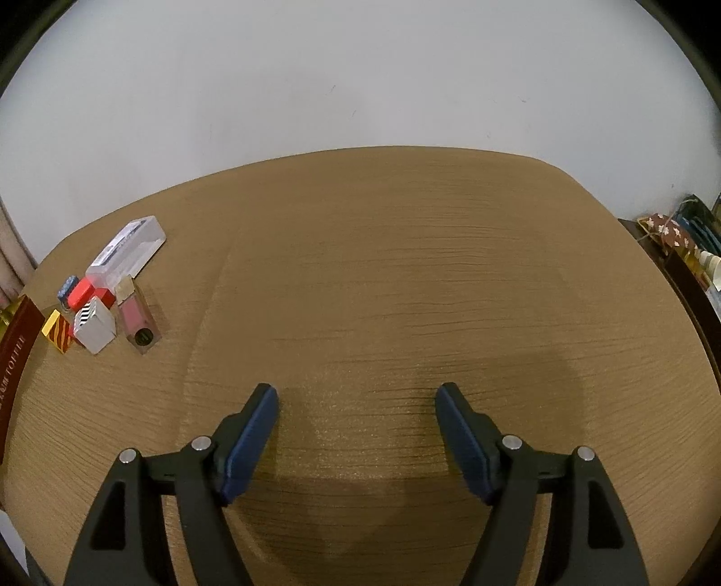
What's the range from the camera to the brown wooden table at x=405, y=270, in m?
~0.184m.
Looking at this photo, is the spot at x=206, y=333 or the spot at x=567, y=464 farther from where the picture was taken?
The spot at x=206, y=333.
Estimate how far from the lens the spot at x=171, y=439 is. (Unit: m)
~0.116m.
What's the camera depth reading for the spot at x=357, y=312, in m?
~0.163m.
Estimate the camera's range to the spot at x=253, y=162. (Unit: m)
~0.382m.
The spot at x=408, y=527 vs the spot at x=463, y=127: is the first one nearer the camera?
Yes.
